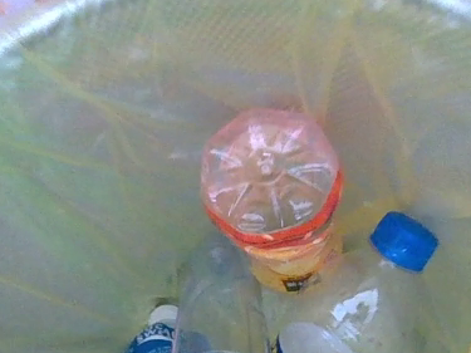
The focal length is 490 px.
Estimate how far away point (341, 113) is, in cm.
20.0
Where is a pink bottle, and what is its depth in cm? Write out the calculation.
Pixel: (270, 163)
Endpoints: (226, 234), (335, 150)
Size in pixels = sqrt((335 - 226)^2 + (234 - 150)^2) = 138 px
Actual size ≈ 5.9 cm
Depth = focal length * actual size / size in pixels = 490 * 5.9 / 138 = 20.9 cm
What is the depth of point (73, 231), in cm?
24.1
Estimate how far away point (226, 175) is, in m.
0.221
